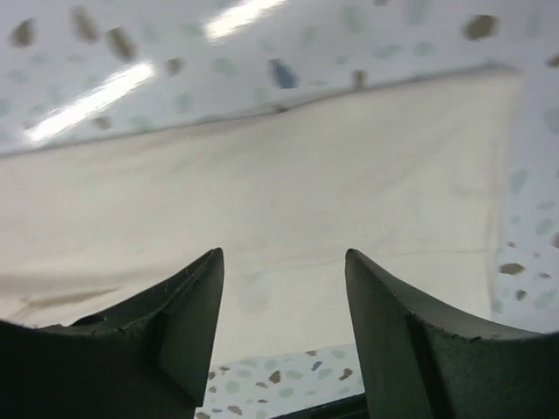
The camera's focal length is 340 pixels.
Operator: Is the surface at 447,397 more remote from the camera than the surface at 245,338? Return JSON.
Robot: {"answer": false}
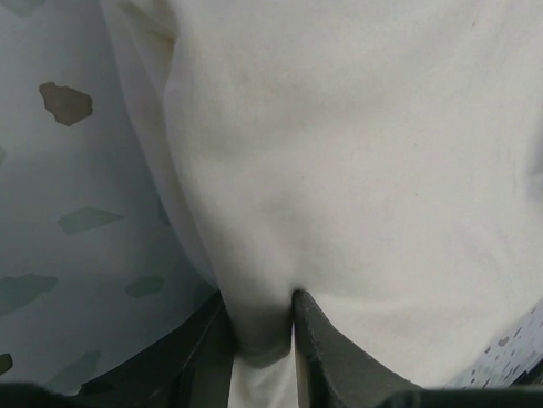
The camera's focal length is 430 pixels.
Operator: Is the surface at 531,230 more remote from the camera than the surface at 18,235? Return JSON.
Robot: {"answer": true}
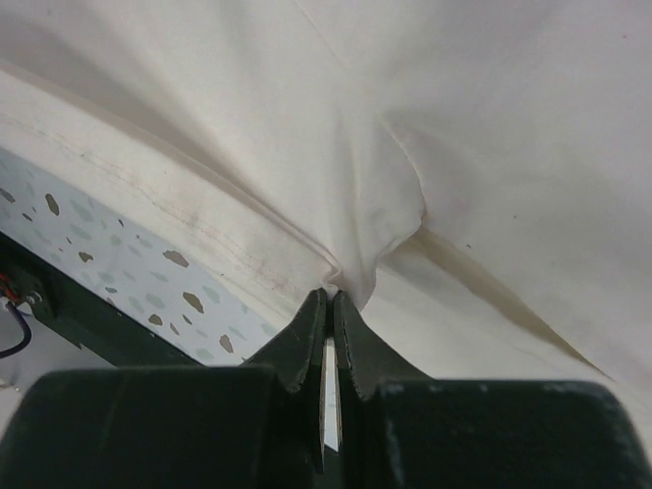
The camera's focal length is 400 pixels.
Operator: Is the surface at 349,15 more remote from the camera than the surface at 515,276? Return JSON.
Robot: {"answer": false}
